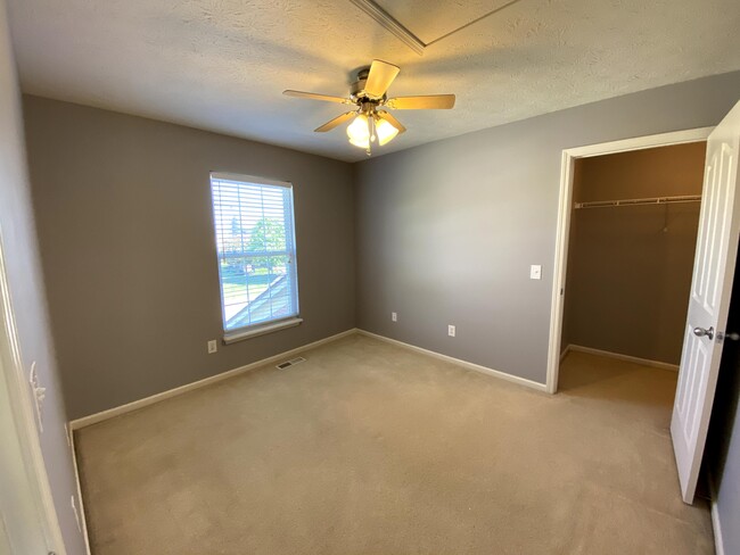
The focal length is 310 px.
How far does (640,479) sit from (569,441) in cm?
38

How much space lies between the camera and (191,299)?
111 inches

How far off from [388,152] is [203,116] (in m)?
1.94

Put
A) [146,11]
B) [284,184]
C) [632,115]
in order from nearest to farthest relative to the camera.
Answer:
[146,11]
[632,115]
[284,184]

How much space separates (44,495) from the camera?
538mm

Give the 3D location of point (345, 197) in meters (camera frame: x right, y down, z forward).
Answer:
(-0.32, -1.05, 4.07)

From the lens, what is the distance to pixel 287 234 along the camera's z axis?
355 cm

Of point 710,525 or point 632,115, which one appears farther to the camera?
point 632,115

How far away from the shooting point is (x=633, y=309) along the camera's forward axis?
3334 millimetres

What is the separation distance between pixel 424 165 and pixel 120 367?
333 centimetres

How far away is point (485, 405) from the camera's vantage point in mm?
2553

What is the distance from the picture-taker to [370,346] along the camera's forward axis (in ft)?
12.9

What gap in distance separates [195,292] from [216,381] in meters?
0.90

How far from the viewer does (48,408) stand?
1.04 metres

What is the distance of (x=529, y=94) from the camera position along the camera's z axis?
7.11 ft

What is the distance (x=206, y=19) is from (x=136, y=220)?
1.74 meters

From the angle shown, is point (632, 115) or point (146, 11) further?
point (632, 115)

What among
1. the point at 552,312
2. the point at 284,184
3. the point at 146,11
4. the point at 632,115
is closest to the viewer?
the point at 146,11

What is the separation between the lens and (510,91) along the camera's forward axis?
2115mm

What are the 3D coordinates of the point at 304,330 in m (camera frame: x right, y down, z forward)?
(-0.80, 0.64, 3.78)

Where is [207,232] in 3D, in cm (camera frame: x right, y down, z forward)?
(-150, -42, 288)

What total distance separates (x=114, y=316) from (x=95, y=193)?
93 cm
